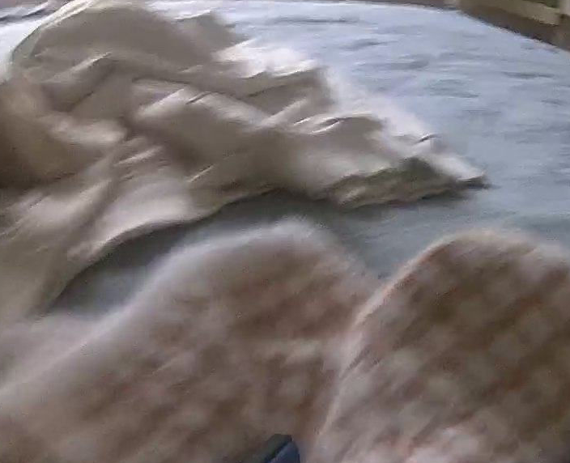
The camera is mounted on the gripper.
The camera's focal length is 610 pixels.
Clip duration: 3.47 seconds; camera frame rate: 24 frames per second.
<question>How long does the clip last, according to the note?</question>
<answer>3.47 seconds</answer>
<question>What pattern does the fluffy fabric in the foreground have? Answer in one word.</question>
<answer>Checked</answer>
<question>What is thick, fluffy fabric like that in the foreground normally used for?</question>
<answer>It is normally used to keep a person warm and comfortable.</answer>
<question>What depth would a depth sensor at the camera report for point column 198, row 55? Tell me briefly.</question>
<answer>439 millimeters.</answer>
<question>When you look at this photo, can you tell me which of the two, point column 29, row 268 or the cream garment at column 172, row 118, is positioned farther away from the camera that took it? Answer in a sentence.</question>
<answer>It's the cream garment at column 172, row 118.</answer>
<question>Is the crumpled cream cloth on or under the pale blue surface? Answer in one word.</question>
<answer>On</answer>
